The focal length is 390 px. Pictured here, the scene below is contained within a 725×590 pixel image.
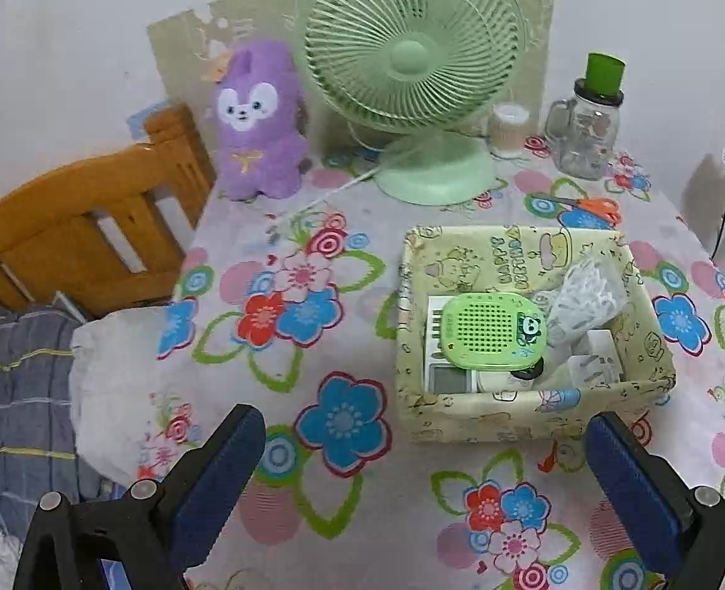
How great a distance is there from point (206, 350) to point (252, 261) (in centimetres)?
12.7

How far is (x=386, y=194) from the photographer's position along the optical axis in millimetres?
511

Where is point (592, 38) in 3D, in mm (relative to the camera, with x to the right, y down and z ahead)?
(346, -416, 431)

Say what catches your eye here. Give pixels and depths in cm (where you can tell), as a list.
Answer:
- panda sticker (529, 329): 30.7 cm
- white adapter (600, 355)
- green desk fan (418, 71): 30.7 cm
- pale yellow cartoon-print box (482, 427): 24.9 cm
- purple plush toy (257, 122): 46.4 cm

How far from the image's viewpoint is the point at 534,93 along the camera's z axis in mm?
523

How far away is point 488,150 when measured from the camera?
556 millimetres

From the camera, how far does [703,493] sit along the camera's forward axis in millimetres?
51

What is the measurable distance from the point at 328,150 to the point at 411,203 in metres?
0.20

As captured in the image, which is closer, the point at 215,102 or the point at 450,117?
the point at 450,117

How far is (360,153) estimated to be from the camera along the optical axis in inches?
23.00

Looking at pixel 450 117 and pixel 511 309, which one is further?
pixel 450 117

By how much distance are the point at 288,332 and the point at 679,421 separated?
402mm

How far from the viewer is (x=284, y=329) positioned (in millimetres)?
396

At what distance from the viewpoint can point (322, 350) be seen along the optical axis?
37.4 centimetres

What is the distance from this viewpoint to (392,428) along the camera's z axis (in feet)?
1.03

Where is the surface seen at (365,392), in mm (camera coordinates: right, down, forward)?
(2, 87, 341)

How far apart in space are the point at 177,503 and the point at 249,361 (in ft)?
1.04

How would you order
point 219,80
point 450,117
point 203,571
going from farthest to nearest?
point 219,80, point 450,117, point 203,571
